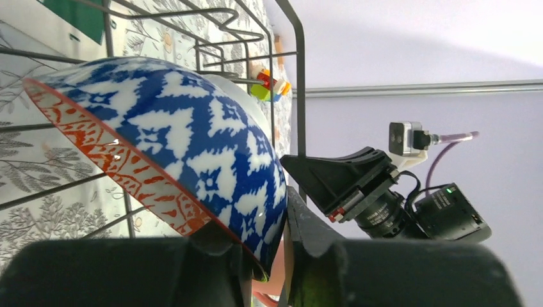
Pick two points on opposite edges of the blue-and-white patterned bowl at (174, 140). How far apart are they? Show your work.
Physical size ≈ 9.1 cm
Opposite edges: (80, 64), (282, 229)
Size in pixels = √((282 − 80)² + (229 − 64)²) = 261 px
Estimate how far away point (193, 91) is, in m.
0.088
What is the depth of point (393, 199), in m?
0.325
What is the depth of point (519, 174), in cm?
83.7
